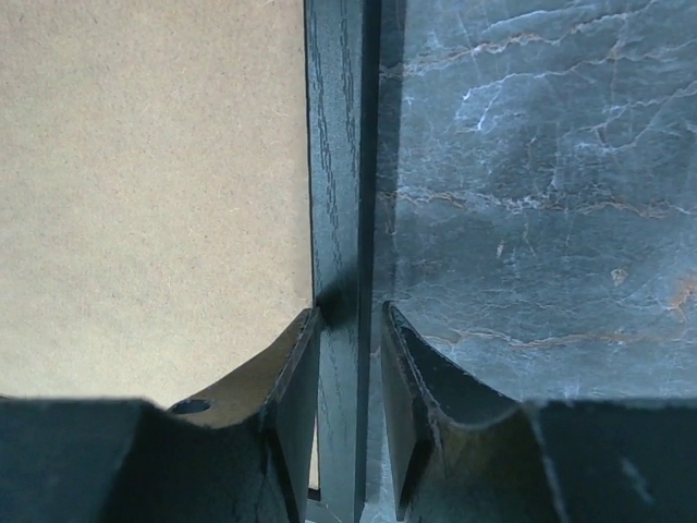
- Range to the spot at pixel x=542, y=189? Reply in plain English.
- About 12.8 centimeters.
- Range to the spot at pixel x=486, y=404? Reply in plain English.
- About 7.2 centimeters.
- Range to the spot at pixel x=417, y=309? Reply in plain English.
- About 15.7 centimeters.
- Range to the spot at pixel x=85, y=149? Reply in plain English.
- About 15.8 centimeters.
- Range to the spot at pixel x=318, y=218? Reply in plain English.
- About 14.4 centimeters.
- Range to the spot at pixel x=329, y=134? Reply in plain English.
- About 13.1 centimeters.
